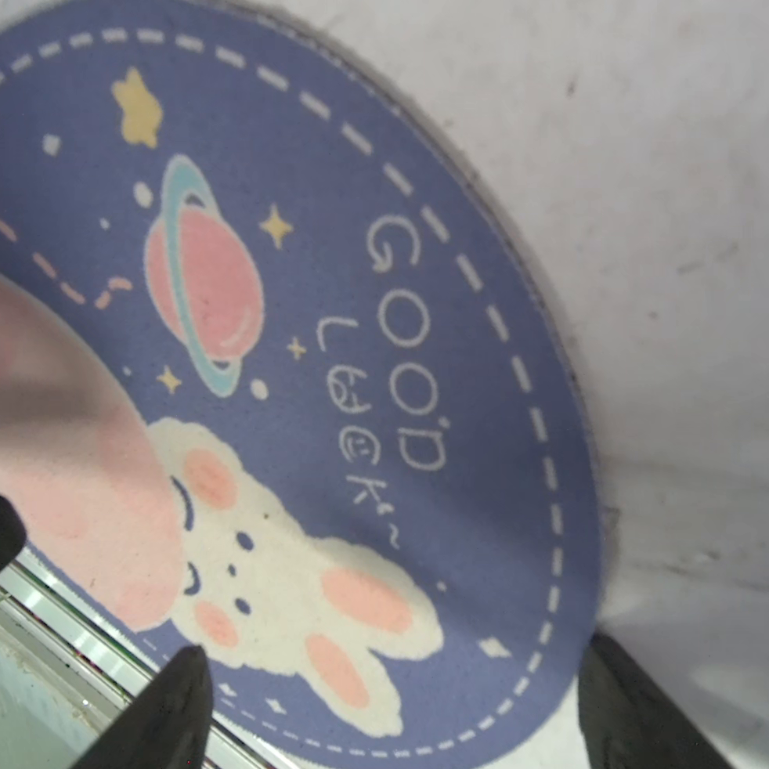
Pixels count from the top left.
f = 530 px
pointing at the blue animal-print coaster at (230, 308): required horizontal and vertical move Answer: Left: 3.1 cm, up: 5.4 cm.
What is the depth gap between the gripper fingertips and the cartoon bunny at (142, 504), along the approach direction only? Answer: 5.0 cm.
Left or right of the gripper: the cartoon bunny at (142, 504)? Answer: Left.
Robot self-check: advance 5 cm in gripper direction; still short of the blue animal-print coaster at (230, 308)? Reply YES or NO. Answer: NO.
